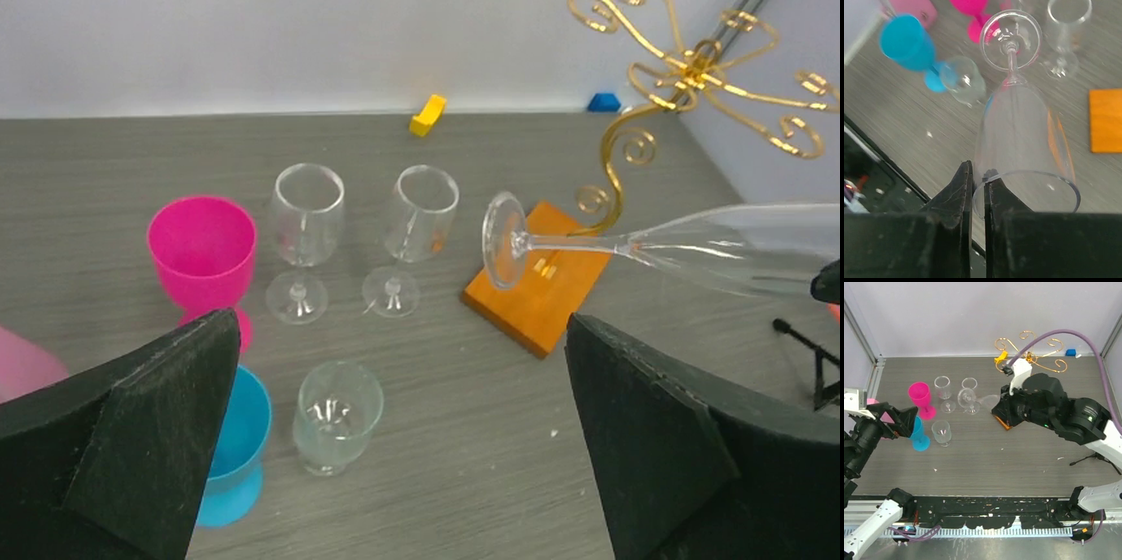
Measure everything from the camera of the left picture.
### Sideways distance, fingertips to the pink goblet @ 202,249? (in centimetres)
left by 18.3

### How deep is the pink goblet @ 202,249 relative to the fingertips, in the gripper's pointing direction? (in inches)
9.6

